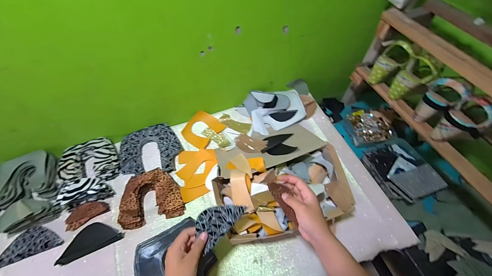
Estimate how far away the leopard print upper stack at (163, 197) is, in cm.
60.3
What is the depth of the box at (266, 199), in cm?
57.0
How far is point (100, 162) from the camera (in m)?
0.637
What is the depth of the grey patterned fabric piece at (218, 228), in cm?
41.6
